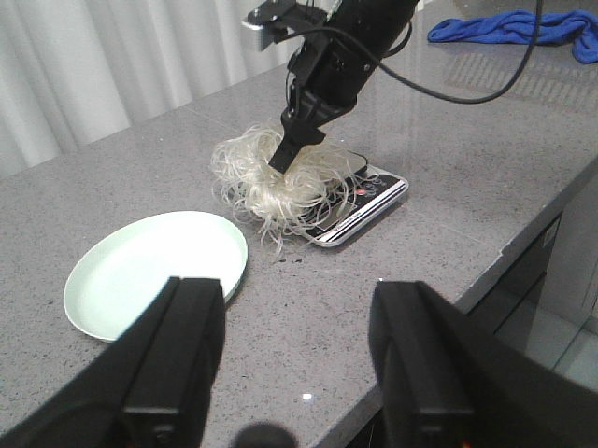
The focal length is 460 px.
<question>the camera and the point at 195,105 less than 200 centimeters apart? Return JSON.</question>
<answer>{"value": true}</answer>
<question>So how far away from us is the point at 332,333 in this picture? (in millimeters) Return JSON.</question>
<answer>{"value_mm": 400}</answer>
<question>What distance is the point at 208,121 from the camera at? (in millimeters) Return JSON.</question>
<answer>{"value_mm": 798}</answer>
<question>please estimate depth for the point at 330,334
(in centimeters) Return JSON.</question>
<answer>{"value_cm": 40.0}</answer>
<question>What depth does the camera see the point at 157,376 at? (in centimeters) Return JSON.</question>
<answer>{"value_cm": 8.0}</answer>
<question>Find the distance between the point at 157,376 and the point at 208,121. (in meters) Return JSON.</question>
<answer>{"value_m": 0.750}</answer>
